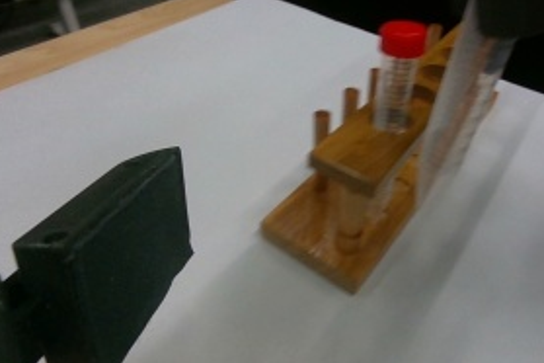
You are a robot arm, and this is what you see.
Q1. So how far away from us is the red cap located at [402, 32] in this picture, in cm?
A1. 18.5 cm

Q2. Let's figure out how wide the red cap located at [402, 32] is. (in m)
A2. 0.019 m

